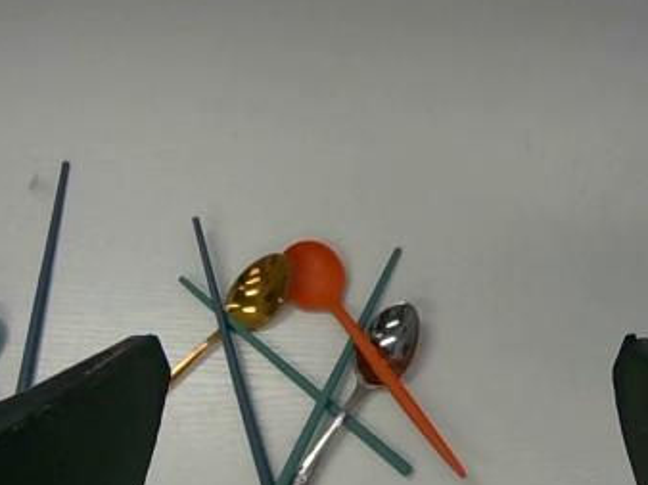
Prompt: lateral offset of the teal stick @ (273, 357) from the gripper fingers (metres)?
Response: left by 0.07 metres

Prompt: Give the horizontal offset in the image from the fingertips to the gold spoon @ (257, 294). Use metres.
Response: left by 0.08 metres

Prompt: Where does the orange spoon @ (317, 288) sit laterally compared with the fingertips (metres)?
Response: left by 0.04 metres

Prompt: How far off is the silver spoon @ (393, 332) from the hand's fingertips (metres)?
Response: 0.29 metres

Prompt: how far in front of the tool tip is the teal stick @ (273, 357), along the approach
Use metres.
Response: 0.17 metres

